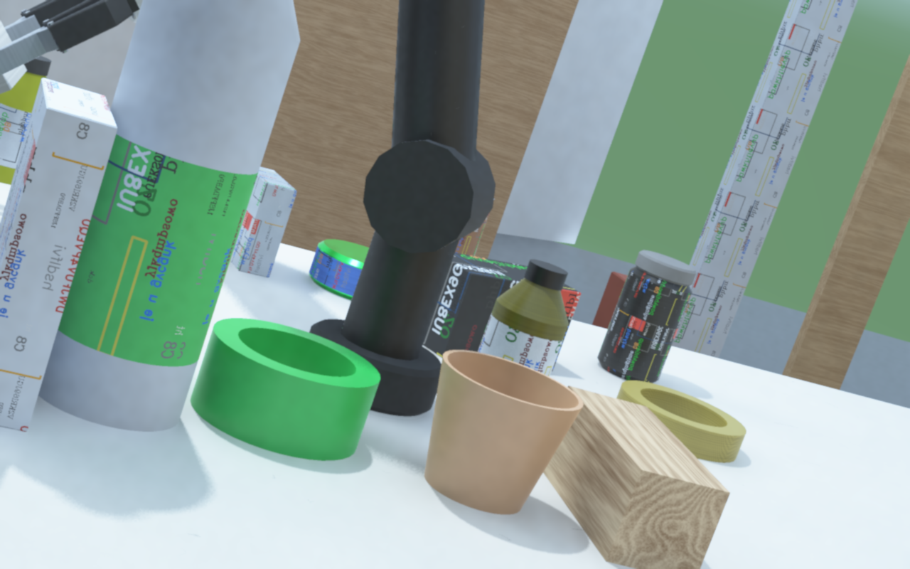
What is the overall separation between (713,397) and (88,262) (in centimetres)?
77.3

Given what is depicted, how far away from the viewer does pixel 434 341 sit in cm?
125.7

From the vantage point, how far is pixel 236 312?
116.9 centimetres

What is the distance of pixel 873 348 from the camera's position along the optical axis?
21.219 ft

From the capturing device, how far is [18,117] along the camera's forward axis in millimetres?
1306

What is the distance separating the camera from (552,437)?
91.5 centimetres

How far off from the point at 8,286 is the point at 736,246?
3.774 metres

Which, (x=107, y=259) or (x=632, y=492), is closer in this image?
(x=107, y=259)

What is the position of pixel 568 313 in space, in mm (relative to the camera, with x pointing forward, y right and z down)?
(1317, 98, 25)

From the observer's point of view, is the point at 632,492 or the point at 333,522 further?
the point at 632,492

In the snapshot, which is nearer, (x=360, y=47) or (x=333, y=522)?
(x=333, y=522)

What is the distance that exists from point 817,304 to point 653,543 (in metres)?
3.601

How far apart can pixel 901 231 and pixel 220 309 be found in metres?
3.565

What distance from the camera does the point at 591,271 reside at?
19.371 ft

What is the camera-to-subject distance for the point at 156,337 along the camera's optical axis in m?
0.842

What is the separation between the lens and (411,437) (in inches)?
40.02

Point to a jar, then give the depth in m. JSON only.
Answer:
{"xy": [647, 317], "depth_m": 1.381}

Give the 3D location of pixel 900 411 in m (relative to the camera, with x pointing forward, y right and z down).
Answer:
(1.718, 0.500, 0.143)
